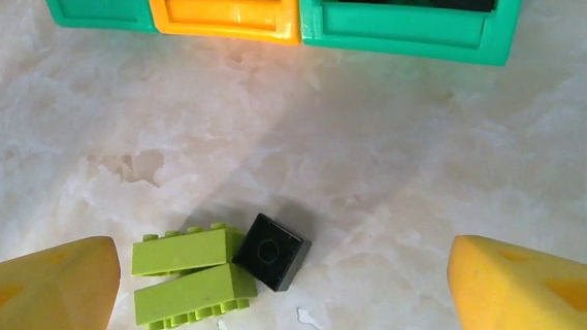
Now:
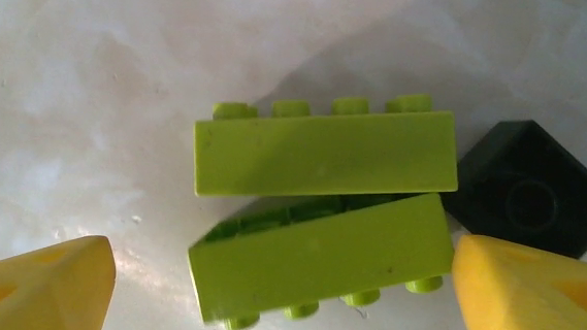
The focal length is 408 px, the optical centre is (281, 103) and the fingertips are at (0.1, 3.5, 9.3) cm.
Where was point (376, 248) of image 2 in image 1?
[201, 288]
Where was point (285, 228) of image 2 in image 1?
[170, 282]
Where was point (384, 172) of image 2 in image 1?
[201, 256]
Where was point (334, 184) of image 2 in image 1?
[181, 264]
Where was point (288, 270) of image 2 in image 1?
[168, 300]
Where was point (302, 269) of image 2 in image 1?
[173, 299]
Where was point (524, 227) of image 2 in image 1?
[266, 261]
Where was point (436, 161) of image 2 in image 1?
[218, 247]
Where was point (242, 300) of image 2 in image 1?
[151, 313]
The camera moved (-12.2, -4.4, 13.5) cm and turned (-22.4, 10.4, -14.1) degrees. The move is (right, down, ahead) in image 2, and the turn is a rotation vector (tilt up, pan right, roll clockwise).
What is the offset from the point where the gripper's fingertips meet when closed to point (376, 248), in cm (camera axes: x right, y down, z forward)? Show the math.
Same point in image 1: (201, 288)
Lens distortion: small
Corrected for the turn = (201, 288) rotated by (22.4, -10.4, 14.1) degrees = (107, 91)
Shift in x = 107 - 376 = -269 px
Pixels from centre = 107 - 281 = -174 px
Depth = (focal length * move right - pixels from centre * move ahead) / shift = (408 * (-12.2) - (-174) * 13.5) / (-269) = (-4977.6 - (-2349)) / (-269) = -2628.6 / (-269) = 9.8 cm
Right of the camera = (x - centre x) * depth / focal length = (376 - 281) * 9.8 / 408 = 2.3 cm
Down from the camera = (y - centre y) * depth / focal length = (248 - 103) * 9.8 / 408 = 3.5 cm
Offset = (right, down, depth) - fingertips = (2.3, 3.5, 9.8) - (0.1, 3.5, 9.3) = (2.2, 0.0, 0.5) cm
Between the fingers? maybe
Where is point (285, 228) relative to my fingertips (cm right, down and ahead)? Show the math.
Same point in image 1: (170, 282)
Lens distortion: small
Corrected for the turn = (170, 282) rotated by (22.4, -10.4, 14.1) degrees = (76, 79)
Shift in x = 76 - 285 = -209 px
Pixels from centre = 76 - 281 = -205 px
Depth = (focal length * move right - pixels from centre * move ahead) / shift = (408 * (-12.2) - (-205) * 13.5) / (-209) = (-4977.6 - (-2767.5)) / (-209) = -2210.1 / (-209) = 10.6 cm
Right of the camera = (x - centre x) * depth / focal length = (285 - 281) * 10.6 / 408 = 0.1 cm
Down from the camera = (y - centre y) * depth / focal length = (228 - 103) * 10.6 / 408 = 3.2 cm
Offset = (right, down, depth) - fingertips = (0.1, 3.2, 10.6) - (0.1, 3.5, 9.3) = (0.0, -0.3, 1.3) cm
Between the fingers? maybe
